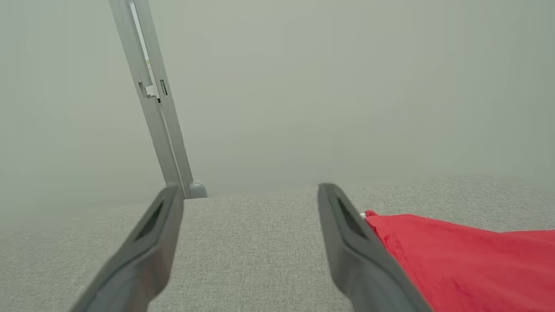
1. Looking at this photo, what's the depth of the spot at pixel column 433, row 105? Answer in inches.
30.5 in
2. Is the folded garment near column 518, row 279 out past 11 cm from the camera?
Yes
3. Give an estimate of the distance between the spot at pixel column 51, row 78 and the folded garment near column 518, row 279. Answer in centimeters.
88.9 cm
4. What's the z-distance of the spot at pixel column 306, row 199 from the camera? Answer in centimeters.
46.7 cm
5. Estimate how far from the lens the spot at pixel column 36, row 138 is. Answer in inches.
31.2 in
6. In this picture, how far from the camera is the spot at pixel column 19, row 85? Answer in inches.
29.2 in
